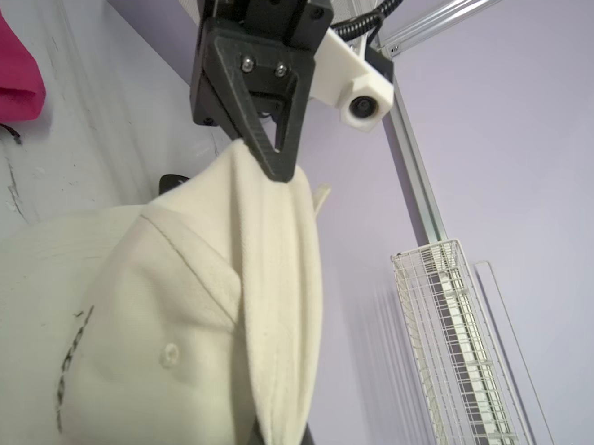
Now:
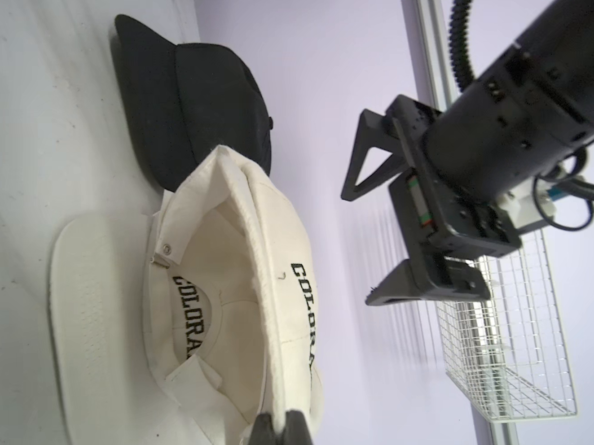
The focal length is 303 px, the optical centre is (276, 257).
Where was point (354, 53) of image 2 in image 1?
[350, 166]
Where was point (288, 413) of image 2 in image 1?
moved
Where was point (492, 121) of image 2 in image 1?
moved
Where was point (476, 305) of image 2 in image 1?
[479, 382]
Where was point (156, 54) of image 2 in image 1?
hidden
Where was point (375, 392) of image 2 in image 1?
out of view
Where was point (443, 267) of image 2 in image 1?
moved
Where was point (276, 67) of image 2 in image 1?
hidden
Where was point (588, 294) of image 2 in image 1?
out of view
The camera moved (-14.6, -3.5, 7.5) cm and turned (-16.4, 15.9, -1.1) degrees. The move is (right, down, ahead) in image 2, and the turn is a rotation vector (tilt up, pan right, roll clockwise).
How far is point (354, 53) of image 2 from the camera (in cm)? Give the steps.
In image 1: (350, 166)
Lens distortion: small, but non-square pixels can throw off triangulation
Depth by eye ≈ 52.7 cm
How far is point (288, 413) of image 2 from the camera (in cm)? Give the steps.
In image 1: it moved, so can't triangulate
Depth by eye ≈ 8.9 cm
